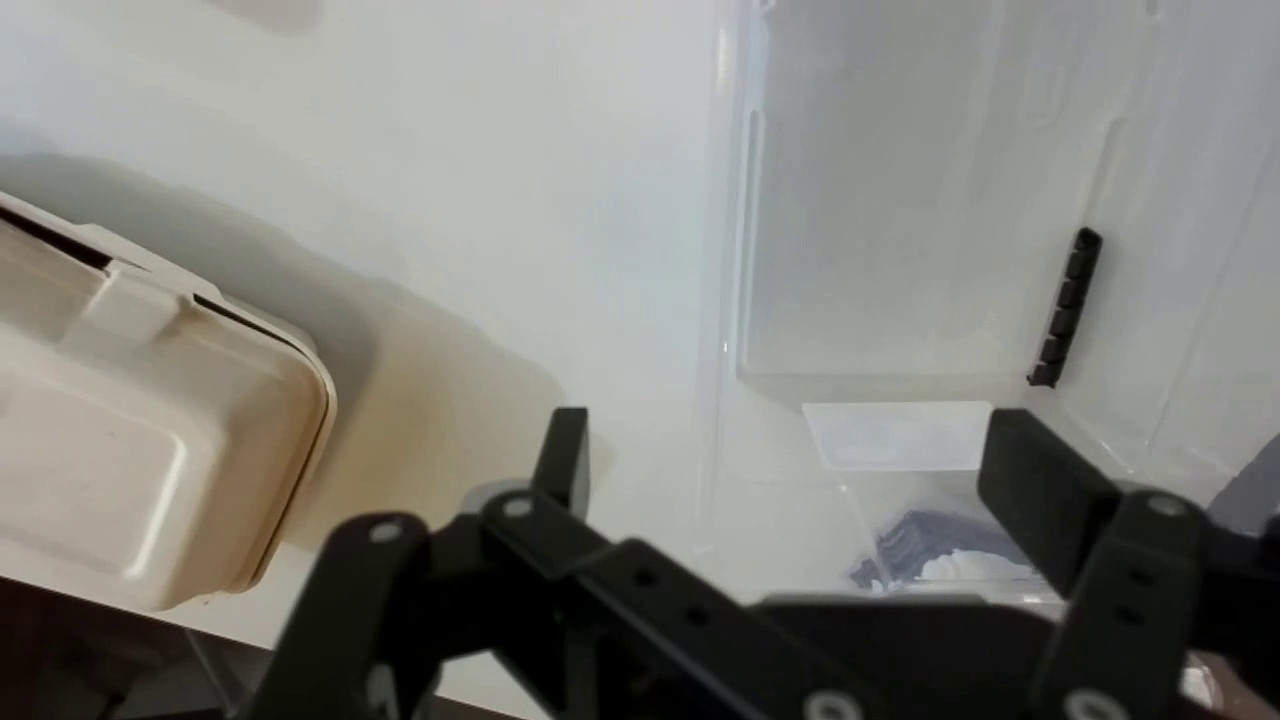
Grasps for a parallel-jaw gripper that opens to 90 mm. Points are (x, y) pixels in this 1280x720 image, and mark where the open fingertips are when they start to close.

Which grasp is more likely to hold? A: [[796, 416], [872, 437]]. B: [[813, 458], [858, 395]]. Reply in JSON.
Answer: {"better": "B", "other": "finger_hits_object"}

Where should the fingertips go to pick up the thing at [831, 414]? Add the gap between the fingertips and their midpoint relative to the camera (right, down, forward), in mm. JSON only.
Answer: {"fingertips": [[792, 425], [979, 436]], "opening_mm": 86, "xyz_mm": [109, 31, 330]}

